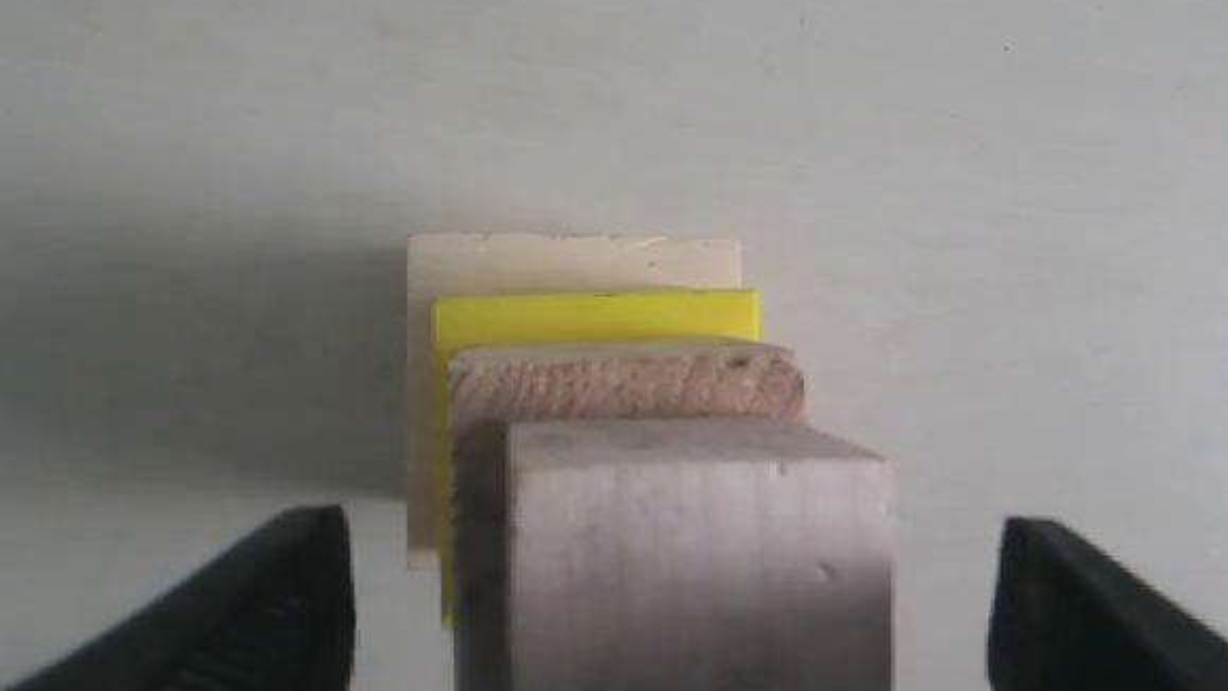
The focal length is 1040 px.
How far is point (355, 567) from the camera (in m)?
0.316
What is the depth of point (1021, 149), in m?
0.347
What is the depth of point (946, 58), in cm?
34.2
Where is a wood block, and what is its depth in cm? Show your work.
Pixel: (705, 560)
Endpoints: (510, 641), (892, 643)
Size in the image = √((892 − 510)² + (643 − 641)²) = 382 px
True size ≈ 3.9 cm
Distance from the camera = focal length × true size ÷ size in the image = 1040 × 3.9 ÷ 382 = 10.6 cm
